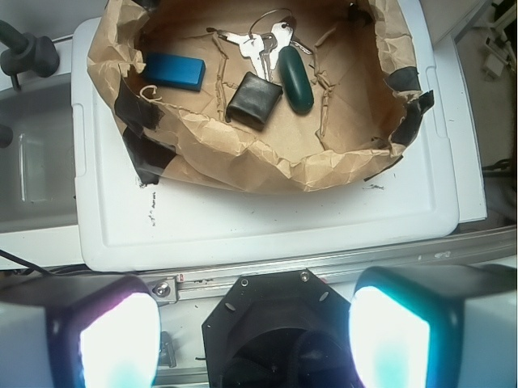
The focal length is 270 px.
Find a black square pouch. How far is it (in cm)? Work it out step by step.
Position in the image: (255, 99)
Edge pixels: (243, 123), (265, 79)
Size in pixels = sqrt((265 - 243)^2 + (123 - 79)^2) = 49 px
True size ≈ 5.0 cm
Depth = focal length * true size / size in pixels = 270 * 5.0 / 49 = 27.6 cm
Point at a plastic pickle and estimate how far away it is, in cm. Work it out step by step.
Position in the image: (295, 78)
Edge pixels: (283, 48), (306, 114)
Size in pixels = sqrt((306 - 283)^2 + (114 - 48)^2) = 70 px
True size ≈ 7.4 cm
Depth = focal length * true size / size in pixels = 270 * 7.4 / 70 = 28.5 cm
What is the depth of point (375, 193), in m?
0.28
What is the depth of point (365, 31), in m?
0.27
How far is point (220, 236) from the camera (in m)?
0.28
